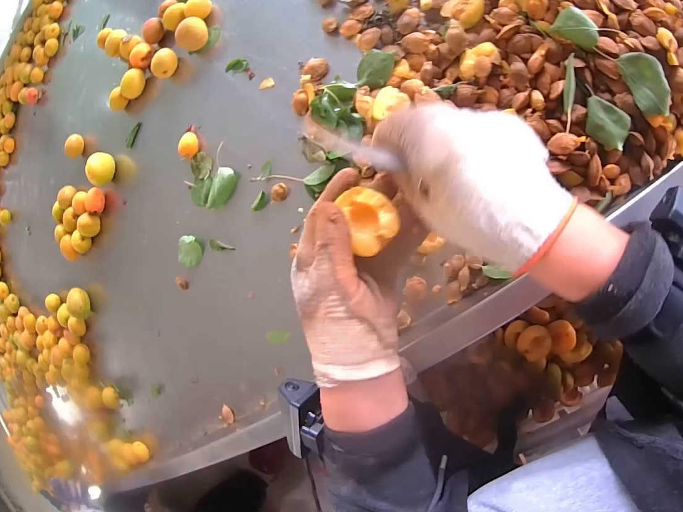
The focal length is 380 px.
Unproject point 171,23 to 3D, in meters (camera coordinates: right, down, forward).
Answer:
(-0.237, -0.281, 0.392)

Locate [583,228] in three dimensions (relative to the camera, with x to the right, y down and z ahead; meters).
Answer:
(0.141, -0.015, 0.193)

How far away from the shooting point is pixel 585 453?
240mm

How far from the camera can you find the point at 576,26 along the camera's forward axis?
0.223m

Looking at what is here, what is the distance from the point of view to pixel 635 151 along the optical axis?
0.813ft

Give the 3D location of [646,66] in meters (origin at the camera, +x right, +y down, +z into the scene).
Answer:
(0.230, -0.149, 0.199)

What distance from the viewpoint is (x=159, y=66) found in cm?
40.3

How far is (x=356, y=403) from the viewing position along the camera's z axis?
0.254 m

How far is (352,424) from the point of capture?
0.851 feet

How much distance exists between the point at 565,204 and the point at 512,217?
4.2cm

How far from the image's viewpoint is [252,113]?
39.3 cm

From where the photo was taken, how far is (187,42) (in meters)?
0.387

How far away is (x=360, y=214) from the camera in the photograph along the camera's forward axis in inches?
10.12
